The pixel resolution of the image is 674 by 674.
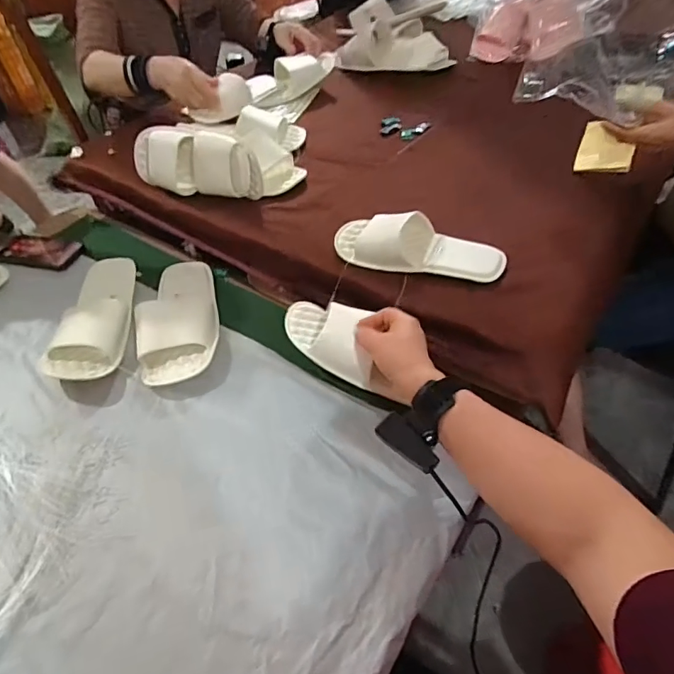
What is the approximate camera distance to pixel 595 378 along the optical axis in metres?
1.50

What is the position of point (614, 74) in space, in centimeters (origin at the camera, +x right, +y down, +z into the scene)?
(42.4, -40.1, 75.3)

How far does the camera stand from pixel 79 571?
0.52 metres

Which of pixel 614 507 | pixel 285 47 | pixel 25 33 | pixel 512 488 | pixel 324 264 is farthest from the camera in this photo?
pixel 25 33

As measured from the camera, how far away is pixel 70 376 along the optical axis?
2.216ft

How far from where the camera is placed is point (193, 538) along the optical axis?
532mm

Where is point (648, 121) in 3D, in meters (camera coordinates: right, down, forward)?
(0.472, -0.326, 0.746)

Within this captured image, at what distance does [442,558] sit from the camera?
0.52 m

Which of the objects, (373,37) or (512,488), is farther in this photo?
(373,37)

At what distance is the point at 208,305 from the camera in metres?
0.78

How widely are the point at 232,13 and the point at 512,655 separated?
1.64 metres

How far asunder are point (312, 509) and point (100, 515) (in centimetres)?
25.0

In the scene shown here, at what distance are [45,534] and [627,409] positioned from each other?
1.43 meters

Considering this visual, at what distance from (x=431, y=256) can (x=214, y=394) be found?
355 mm

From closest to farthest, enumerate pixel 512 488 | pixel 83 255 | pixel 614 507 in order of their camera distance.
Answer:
pixel 614 507, pixel 512 488, pixel 83 255

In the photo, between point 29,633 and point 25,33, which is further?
point 25,33

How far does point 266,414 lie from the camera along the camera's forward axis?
0.64 meters

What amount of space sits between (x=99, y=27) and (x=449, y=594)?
4.886 ft

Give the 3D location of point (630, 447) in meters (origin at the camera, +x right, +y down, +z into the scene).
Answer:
(0.822, 0.311, 1.358)

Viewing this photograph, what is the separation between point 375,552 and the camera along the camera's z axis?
0.52m

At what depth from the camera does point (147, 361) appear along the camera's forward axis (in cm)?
69.5

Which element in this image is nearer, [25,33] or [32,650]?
[32,650]

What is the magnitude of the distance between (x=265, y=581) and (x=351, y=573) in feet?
0.30
